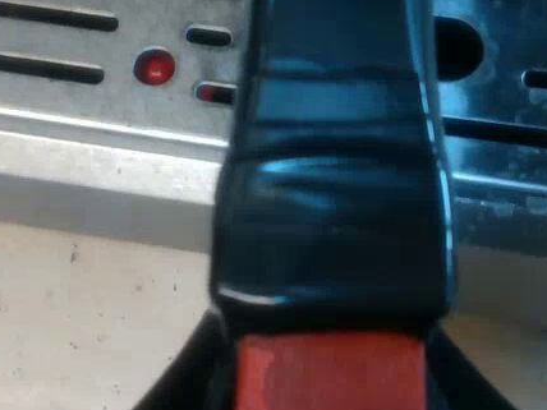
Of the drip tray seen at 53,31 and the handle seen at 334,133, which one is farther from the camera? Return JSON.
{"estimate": "drip tray"}
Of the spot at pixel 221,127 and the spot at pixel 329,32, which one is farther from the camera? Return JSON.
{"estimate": "spot at pixel 221,127"}
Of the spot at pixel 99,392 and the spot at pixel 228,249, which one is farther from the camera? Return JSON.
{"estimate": "spot at pixel 99,392"}
